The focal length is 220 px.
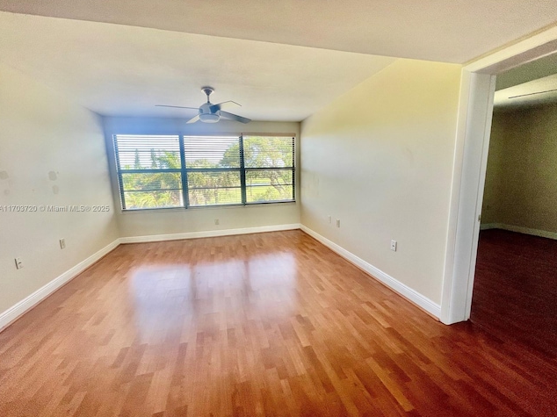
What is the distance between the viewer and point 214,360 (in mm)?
1593

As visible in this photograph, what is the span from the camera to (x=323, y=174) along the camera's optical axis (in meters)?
3.98

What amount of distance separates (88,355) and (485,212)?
6627mm

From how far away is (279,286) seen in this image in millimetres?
2629

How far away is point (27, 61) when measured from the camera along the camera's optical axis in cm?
205

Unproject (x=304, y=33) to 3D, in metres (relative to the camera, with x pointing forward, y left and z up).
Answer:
(1.27, -0.15, 1.00)

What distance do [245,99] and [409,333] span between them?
132 inches

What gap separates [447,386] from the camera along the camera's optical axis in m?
1.36

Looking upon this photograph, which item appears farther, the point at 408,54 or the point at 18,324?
the point at 18,324

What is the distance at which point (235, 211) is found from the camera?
4836 mm

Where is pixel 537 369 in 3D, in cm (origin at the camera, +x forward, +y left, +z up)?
(145, -169, -105)

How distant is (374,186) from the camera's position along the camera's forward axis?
107 inches

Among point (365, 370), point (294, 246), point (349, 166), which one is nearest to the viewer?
point (365, 370)

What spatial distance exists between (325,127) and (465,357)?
11.0 ft

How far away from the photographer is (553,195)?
13.1 feet

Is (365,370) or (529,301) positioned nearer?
(365,370)

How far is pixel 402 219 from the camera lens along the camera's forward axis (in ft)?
7.66

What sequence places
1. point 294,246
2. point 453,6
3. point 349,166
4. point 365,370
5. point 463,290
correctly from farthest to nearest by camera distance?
point 294,246
point 349,166
point 463,290
point 365,370
point 453,6

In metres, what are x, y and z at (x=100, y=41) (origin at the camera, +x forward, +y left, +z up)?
(1.73, 1.38, 1.30)

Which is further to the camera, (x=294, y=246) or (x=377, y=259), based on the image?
(x=294, y=246)

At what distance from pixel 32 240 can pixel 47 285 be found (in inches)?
21.6

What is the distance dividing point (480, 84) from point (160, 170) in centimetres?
471

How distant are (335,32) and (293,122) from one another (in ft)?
12.3
